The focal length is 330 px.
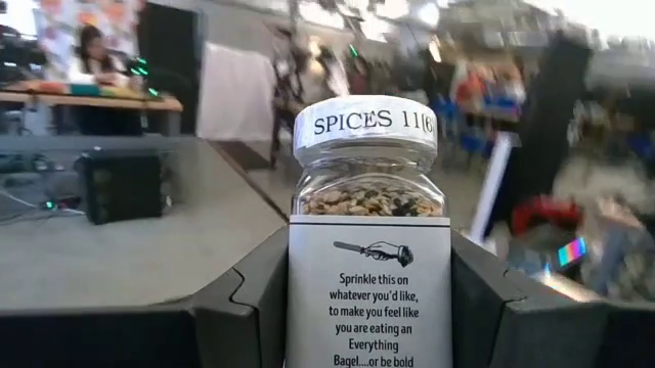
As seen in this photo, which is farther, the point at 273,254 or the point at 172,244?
the point at 172,244

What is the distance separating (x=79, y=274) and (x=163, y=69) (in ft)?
7.08

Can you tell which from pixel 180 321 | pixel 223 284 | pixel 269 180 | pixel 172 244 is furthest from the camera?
pixel 269 180

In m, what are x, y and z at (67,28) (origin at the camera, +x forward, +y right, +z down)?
(2.600, -2.082, -1.261)

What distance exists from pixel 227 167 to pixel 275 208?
1.26m

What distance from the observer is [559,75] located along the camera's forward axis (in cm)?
272.4

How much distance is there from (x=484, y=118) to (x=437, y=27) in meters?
1.38

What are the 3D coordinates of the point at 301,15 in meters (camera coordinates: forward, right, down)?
(3.974, -0.340, -2.063)

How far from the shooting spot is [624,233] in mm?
1328

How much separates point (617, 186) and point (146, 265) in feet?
16.32

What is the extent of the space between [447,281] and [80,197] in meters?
2.99

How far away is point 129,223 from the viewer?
247.2 cm

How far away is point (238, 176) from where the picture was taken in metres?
3.79

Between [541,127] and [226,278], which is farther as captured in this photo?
[541,127]

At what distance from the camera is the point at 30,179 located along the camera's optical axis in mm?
2475

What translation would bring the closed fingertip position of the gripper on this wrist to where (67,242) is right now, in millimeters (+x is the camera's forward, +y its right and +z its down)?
(2008, -1706, 343)

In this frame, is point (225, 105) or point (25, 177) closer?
point (25, 177)

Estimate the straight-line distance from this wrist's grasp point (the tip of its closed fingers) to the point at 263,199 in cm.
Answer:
324.4

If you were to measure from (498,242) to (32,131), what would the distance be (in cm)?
378.1

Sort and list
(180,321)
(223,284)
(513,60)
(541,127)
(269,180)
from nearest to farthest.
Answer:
1. (180,321)
2. (223,284)
3. (541,127)
4. (269,180)
5. (513,60)

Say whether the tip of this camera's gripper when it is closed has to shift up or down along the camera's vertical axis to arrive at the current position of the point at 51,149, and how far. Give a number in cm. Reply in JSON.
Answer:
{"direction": "up", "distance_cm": 29.4}

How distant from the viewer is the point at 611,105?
156.39 inches

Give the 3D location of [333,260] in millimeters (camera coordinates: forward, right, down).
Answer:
(80, 1, 18)

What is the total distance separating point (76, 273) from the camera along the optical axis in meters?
1.86

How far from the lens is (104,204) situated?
233.5 centimetres

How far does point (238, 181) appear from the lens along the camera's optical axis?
364.5cm

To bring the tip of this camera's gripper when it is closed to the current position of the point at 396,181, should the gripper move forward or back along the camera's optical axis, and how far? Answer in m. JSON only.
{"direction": "back", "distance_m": 0.025}
